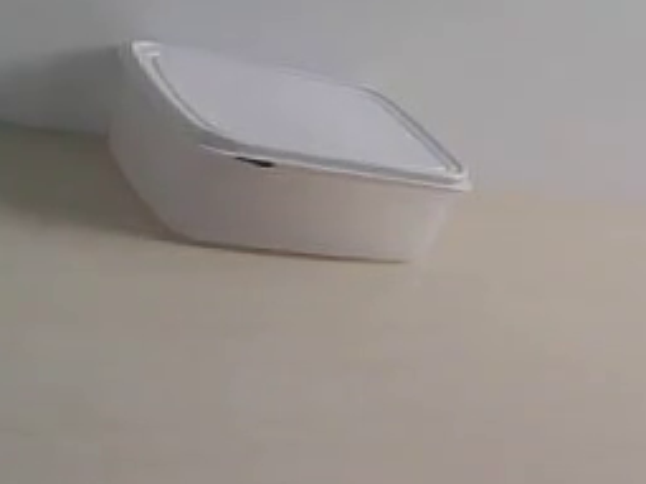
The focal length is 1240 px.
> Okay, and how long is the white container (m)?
close to 0.196 m
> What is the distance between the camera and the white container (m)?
I'd estimate 0.631 m.
